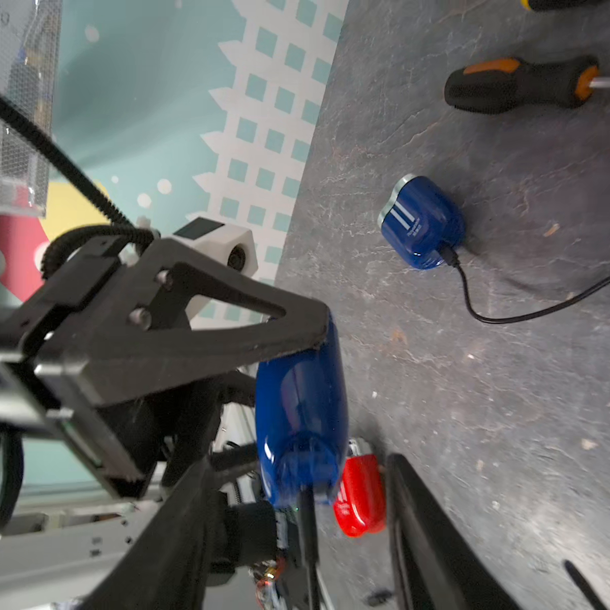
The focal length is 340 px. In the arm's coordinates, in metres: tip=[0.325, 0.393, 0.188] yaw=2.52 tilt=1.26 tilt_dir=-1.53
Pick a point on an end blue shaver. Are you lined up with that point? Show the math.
End blue shaver: at (302, 405)
Where the gripper would land if lowered vertically: (607, 472)
Error right in the image ≈ -0.010 m
Error up in the image ≈ 0.022 m
Image right, in the arm's axes = (cos(yaw), sin(yaw)) = (cos(2.52), sin(2.52)) = (-0.813, 0.582)
Image up, in the arm's axes = (-sin(yaw), cos(yaw)) = (-0.582, -0.813)
Move = error right × image right + error up × image up = -0.010 × (-0.813, 0.582) + 0.022 × (-0.582, -0.813) = (-0.005, -0.024) m
New position = tip + move = (0.325, 0.393) + (-0.005, -0.024) = (0.320, 0.369) m
Distance to move = √((-0.005)² + (-0.024)²) = 0.025 m
Lined up (within 0.02 m)? 0.025 ≥ 0.02, so no
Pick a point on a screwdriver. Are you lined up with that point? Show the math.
Screwdriver: at (492, 87)
Where the gripper would land if lowered vertically: (607, 472)
Error right in the image ≈ 0.012 m (as if seen from straight overhead; perspective puts the point's pixel left of the landing spot)
Error up in the image ≈ 0.215 m
Image right, in the arm's axes = (cos(yaw), sin(yaw)) = (cos(2.52), sin(2.52)) = (-0.813, 0.582)
Image up, in the arm's axes = (-sin(yaw), cos(yaw)) = (-0.582, -0.813)
Move = error right × image right + error up × image up = 0.012 × (-0.813, 0.582) + 0.215 × (-0.582, -0.813) = (-0.135, -0.168) m
New position = tip + move = (0.325, 0.393) + (-0.135, -0.168) = (0.190, 0.225) m
Distance to move = √((-0.135)² + (-0.168)²) = 0.216 m
Lined up (within 0.02 m)? 0.216 ≥ 0.02, so no
